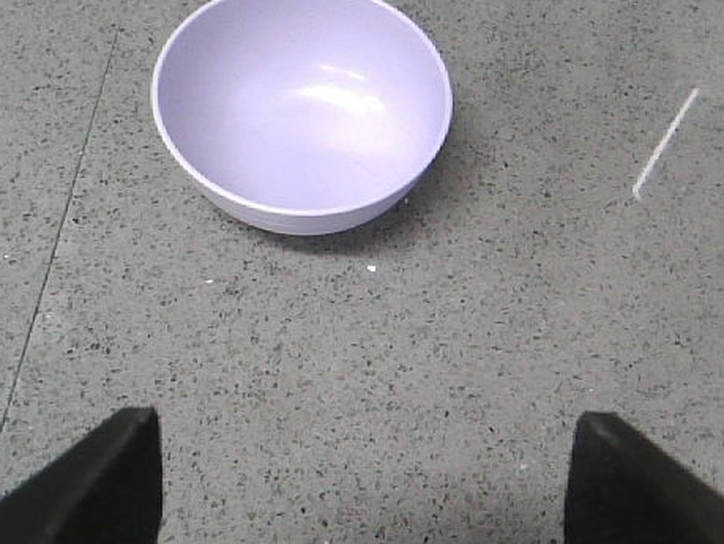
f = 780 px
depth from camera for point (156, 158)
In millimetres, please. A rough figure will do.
roughly 392 millimeters

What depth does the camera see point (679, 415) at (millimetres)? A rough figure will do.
roughly 352 millimeters

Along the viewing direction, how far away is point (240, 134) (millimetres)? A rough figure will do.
roughly 386 millimeters

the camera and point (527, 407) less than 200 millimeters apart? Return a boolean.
false

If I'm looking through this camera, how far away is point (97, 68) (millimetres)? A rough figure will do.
roughly 416 millimeters

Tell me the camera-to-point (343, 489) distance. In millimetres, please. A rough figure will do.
roughly 326 millimeters

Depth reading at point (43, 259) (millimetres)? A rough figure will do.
roughly 363 millimeters

